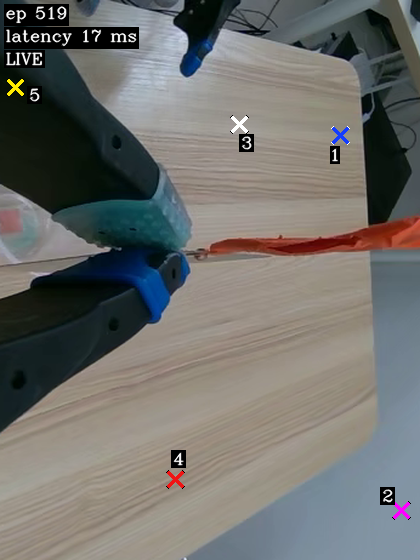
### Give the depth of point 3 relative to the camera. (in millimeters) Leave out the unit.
586

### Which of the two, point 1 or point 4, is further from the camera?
point 1

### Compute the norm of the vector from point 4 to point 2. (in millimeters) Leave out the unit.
560

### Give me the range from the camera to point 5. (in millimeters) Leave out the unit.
65

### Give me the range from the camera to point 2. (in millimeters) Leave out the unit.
873

